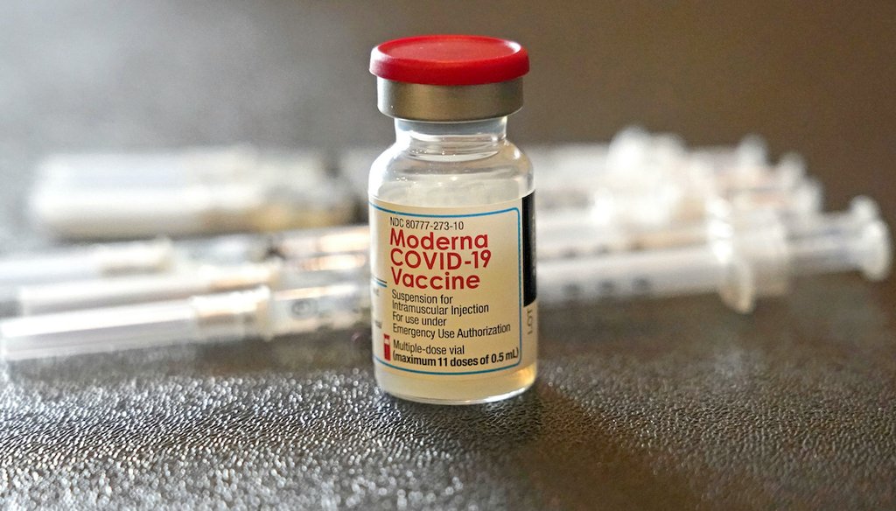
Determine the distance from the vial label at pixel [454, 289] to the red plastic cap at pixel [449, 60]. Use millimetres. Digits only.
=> 33
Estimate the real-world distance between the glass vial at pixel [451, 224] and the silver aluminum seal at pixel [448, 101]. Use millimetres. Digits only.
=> 18
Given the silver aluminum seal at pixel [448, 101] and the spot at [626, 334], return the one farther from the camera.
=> spot at [626, 334]
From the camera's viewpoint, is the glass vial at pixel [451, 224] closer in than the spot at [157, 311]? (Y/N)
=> Y
